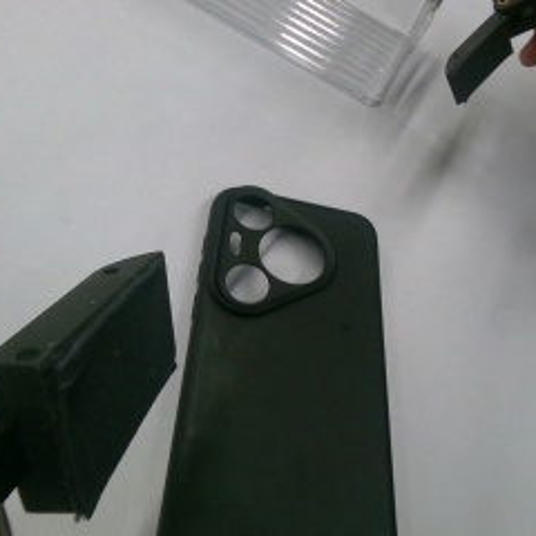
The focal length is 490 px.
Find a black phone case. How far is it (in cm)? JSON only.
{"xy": [280, 450], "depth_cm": 16.3}
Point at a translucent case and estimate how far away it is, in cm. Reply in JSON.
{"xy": [336, 39], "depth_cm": 31.7}
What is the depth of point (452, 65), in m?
0.239
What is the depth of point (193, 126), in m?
0.240
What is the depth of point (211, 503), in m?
0.149
